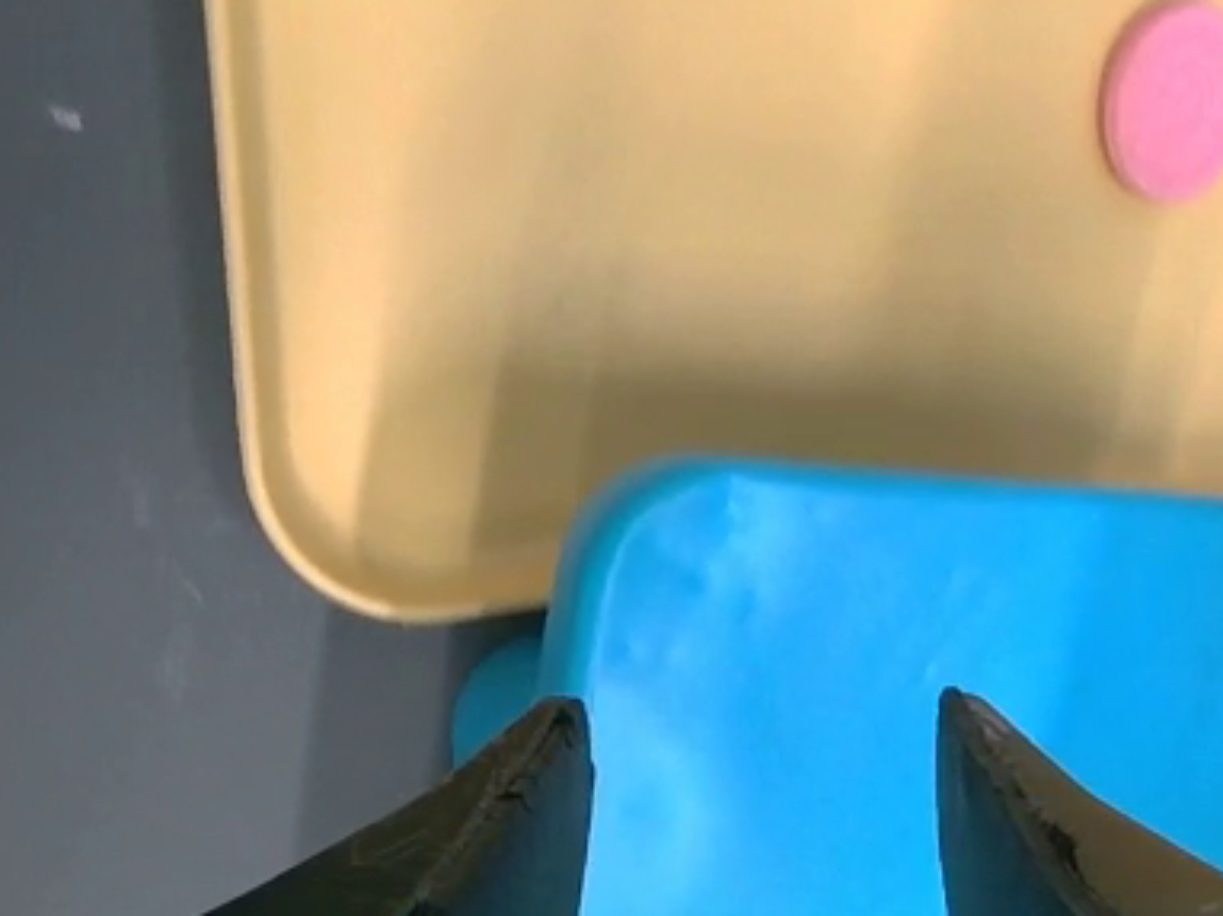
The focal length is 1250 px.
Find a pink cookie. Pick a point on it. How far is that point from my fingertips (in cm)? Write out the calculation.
Where the fingertips would meet: pixel (758, 728), depth ≈ 14.9 cm
Pink cookie: pixel (1176, 78), depth ≈ 28.7 cm
Ahead = object depth − fingertip depth = 28.7 − 14.9 = 13.8 cm
Right of the fingertips ≈ 9.8 cm
Down from the fingertips ≈ -13.2 cm
Distance = √(ahead² + right² + down²) = √(13.8² + 9.8² + (-13.2)²) = 21.5 cm
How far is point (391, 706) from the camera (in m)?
0.25
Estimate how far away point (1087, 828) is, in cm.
10.1
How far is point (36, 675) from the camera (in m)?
0.21
